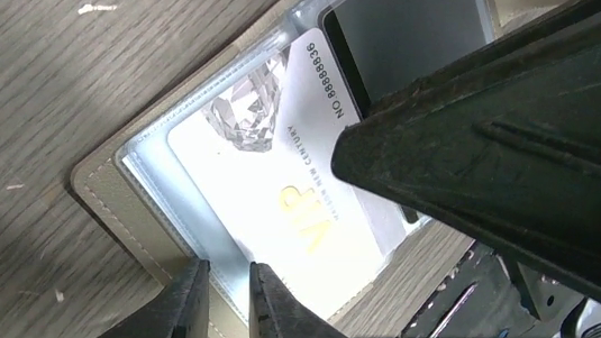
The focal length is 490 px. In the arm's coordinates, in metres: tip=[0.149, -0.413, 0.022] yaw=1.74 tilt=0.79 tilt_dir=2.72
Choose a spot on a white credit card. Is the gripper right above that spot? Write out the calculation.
White credit card: at (298, 222)
Where the gripper would land: (215, 266)
Gap right in the image ≈ 0.030 m
Gap up in the image ≈ 0.011 m
Image right, in the arm's axes = (cos(yaw), sin(yaw)) = (cos(1.74), sin(1.74)) = (-0.168, 0.986)
Image up, in the arm's axes = (-sin(yaw), cos(yaw)) = (-0.986, -0.168)
Move = gap right × image right + gap up × image up = 0.030 × (-0.168, 0.986) + 0.011 × (-0.986, -0.168) = (-0.016, 0.028) m
Goal = tip + move = (0.149, -0.413) + (-0.016, 0.028) = (0.133, -0.385) m
Length of the move = √((-0.016)² + 0.028²) = 0.032 m
Lined up (within 0.02 m)? 0.032 ≥ 0.02, so no
